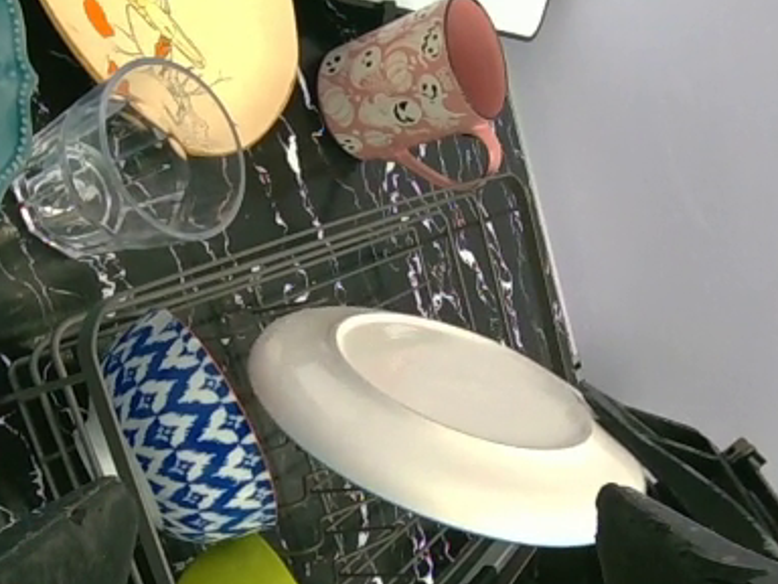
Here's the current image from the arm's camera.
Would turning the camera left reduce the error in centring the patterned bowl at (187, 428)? Yes
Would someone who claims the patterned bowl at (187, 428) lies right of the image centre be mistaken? Yes
